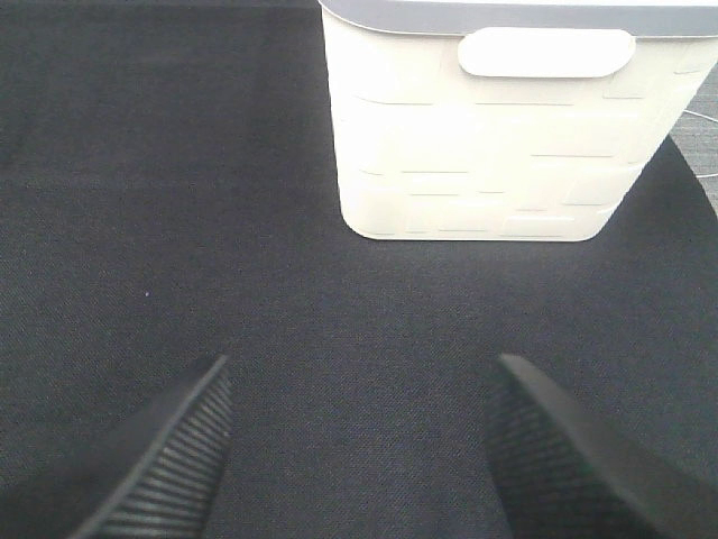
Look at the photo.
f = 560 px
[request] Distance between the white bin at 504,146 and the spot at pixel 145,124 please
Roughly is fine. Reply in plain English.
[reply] About 34 centimeters apart.
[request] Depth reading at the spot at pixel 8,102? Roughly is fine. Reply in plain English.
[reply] The spot at pixel 8,102 sits about 55 centimeters away.
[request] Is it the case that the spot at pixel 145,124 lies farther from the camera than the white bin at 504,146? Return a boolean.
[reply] true
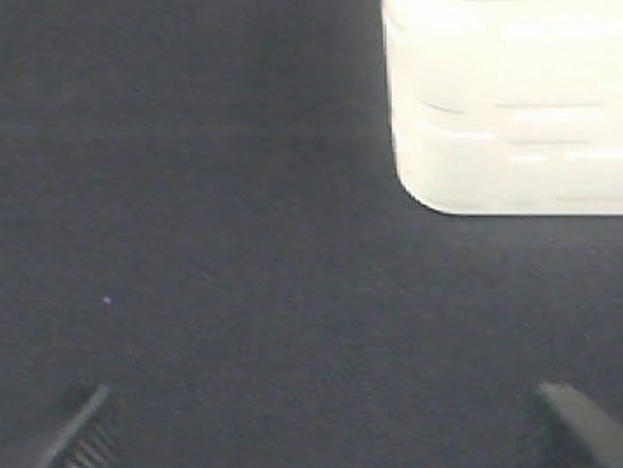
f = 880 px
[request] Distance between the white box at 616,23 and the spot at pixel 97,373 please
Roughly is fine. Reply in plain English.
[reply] About 27 centimeters apart.
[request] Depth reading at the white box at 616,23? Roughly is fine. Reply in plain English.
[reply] The white box at 616,23 sits about 34 centimeters away.
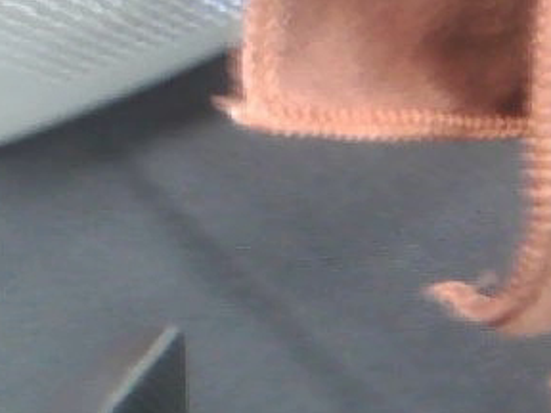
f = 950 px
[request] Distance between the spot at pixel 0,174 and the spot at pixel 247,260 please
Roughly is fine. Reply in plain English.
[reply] About 14 centimeters apart.
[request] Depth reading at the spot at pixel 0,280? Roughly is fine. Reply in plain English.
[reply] The spot at pixel 0,280 sits about 47 centimeters away.
